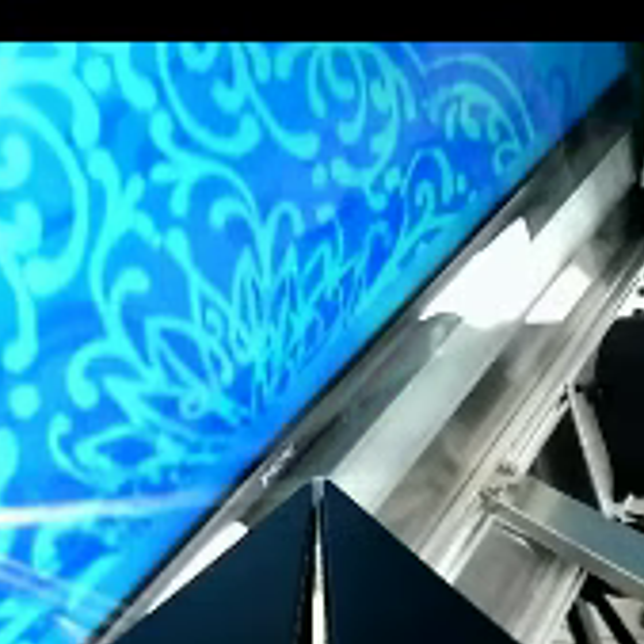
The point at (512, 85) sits 64.7 centimeters from the camera.
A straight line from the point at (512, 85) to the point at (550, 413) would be 22.9 centimeters long.
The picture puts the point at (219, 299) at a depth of 45.6 centimeters.
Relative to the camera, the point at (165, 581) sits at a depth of 43.2 centimeters.
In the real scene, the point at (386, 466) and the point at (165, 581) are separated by 14.9 centimeters, point to point.
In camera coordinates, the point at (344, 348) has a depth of 52.8 centimeters.
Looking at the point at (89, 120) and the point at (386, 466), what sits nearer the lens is the point at (89, 120).
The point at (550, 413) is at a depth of 63.5 centimeters.
